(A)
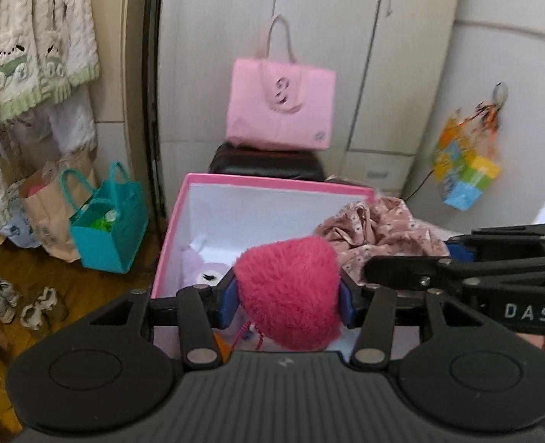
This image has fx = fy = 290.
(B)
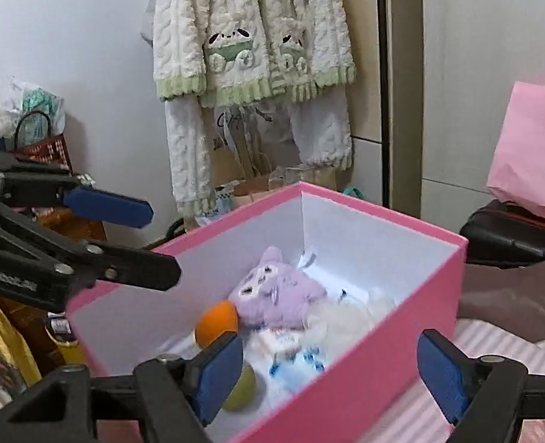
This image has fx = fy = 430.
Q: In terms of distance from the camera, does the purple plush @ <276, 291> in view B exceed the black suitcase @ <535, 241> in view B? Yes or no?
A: No.
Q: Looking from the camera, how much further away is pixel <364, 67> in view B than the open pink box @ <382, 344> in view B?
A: Around 97.4 cm.
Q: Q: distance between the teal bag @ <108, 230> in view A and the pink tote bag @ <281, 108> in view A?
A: Around 63.2 cm.
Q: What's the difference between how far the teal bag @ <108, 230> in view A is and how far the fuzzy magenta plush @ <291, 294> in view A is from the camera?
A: Around 62.8 cm.
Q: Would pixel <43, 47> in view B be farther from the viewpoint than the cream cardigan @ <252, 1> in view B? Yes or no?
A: Yes.
